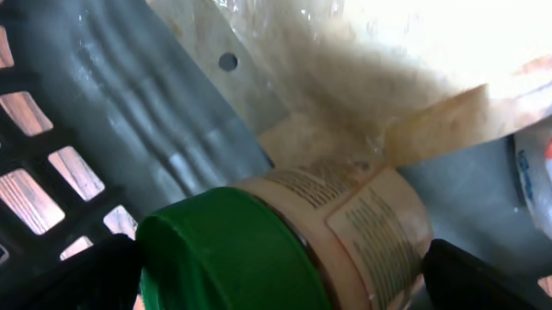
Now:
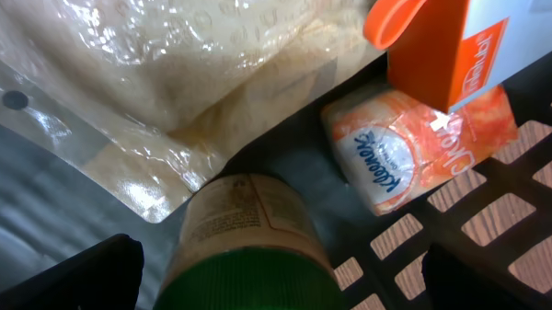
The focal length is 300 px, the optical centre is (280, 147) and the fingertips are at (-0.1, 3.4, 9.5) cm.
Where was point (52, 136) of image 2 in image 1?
[244, 101]
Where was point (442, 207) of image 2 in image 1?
out of view
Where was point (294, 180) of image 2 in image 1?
[450, 192]
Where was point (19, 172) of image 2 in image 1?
[197, 126]
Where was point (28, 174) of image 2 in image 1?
[203, 129]
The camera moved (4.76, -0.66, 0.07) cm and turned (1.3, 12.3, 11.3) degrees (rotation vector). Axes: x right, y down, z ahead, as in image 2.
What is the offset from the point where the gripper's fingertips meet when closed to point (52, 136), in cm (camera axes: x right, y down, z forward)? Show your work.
Same point in image 1: (244, 101)
Lens distortion: small
With the camera's turn undone = (244, 101) rotated by (-1.3, -12.3, -11.3) degrees = (168, 121)
Shift in x = 168 - 52 = 116 px
Pixels from centre = 168 - 280 = -112 px
Depth = (focal length * move right - pixels from centre * move ahead) / shift = (300 * 4.76 - (-112) * 0.07) / 116 = (1428 - (-7.84)) / 116 = 1435.84 / 116 = 12.4 cm
Right of the camera = (x - centre x) * depth / focal length = (52 - 280) * 12.4 / 300 = -9.4 cm
Down from the camera = (y - centre y) * depth / focal length = (136 - 147) * 12.4 / 300 = -0.5 cm
Offset = (right, down, depth) - fingertips = (-9.4, -0.5, 12.4) - (-0.1, 3.4, 9.5) = (-9.3, -3.9, 2.9) cm
Would closing now pinch that exact spot? no
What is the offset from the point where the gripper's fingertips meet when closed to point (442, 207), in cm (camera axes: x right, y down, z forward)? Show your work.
Same point in image 1: out of view, so can't triangulate
Depth ≈ 14.0 cm
Right of the camera = (x - centre x) * depth / focal length = (442 - 280) * 14.0 / 300 = 7.6 cm
Down from the camera = (y - centre y) * depth / focal length = (207 - 147) * 14.0 / 300 = 2.8 cm
Offset = (right, down, depth) - fingertips = (7.6, 2.8, 14.0) - (-0.1, 3.4, 9.5) = (7.7, -0.6, 4.5) cm
Would closing now pinch that exact spot? no
